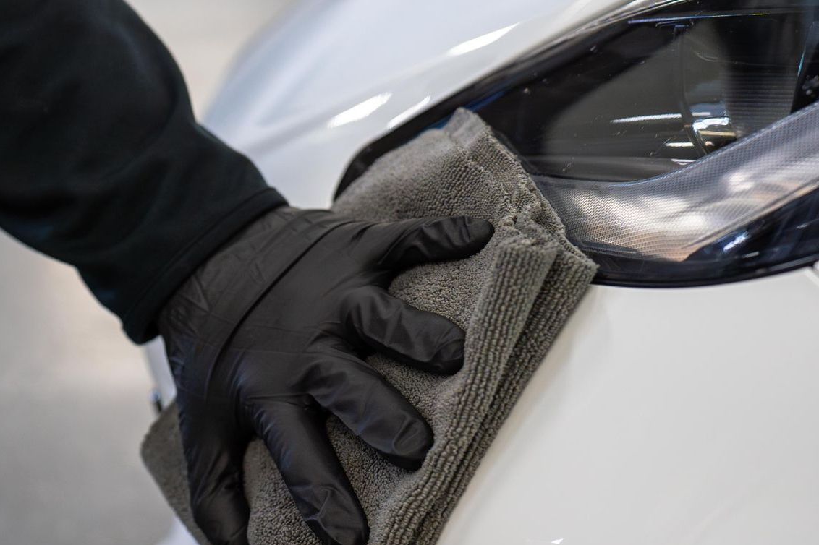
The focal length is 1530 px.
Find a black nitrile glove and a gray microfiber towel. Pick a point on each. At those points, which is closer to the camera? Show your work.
Black nitrile glove: at (304, 362), depth ≈ 69.9 cm
Gray microfiber towel: at (462, 413), depth ≈ 61.9 cm
Comparison: 61.9 < 69.9
Closer: gray microfiber towel
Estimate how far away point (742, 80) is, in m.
0.653
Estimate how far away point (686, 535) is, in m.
0.565
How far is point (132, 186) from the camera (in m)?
0.777
